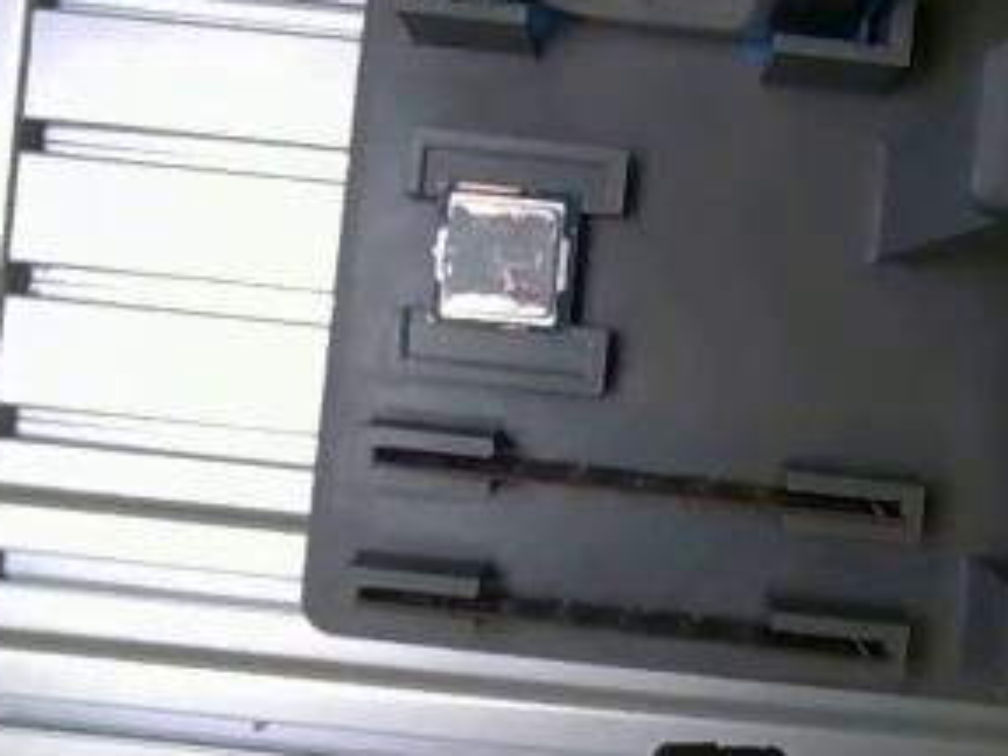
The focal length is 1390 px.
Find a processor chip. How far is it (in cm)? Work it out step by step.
Location: (505, 243)
Edges: (434, 250), (573, 265)
Apparent span = √((573 − 434)² + (265 − 250)²) = 140 px
Real span ≈ 3.6 cm
Depth = focal length × real span / apparent span = 1390 × 3.6 / 140 = 35.7 cm
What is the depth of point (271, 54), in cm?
37.7
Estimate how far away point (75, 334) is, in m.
0.378
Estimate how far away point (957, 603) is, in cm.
37.2
